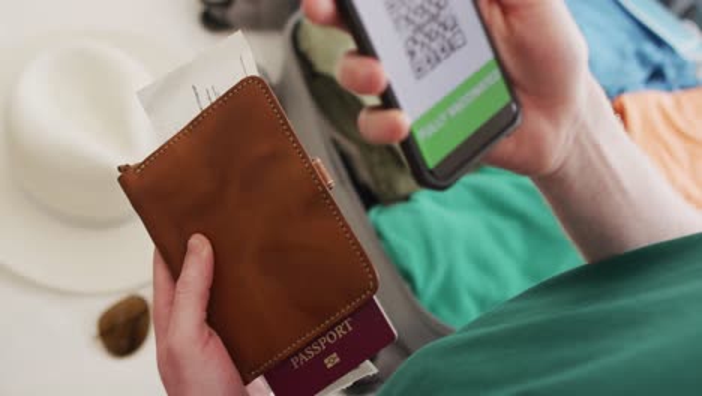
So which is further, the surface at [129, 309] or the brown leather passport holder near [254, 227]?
the surface at [129, 309]
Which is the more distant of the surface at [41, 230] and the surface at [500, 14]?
the surface at [41, 230]
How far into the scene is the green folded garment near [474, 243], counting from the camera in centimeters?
approx. 100.1 cm
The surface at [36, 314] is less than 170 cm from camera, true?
yes
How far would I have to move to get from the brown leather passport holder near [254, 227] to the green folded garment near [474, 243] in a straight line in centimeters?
approx. 36.7 cm
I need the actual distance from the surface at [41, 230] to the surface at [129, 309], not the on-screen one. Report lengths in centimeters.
approx. 9.6 cm
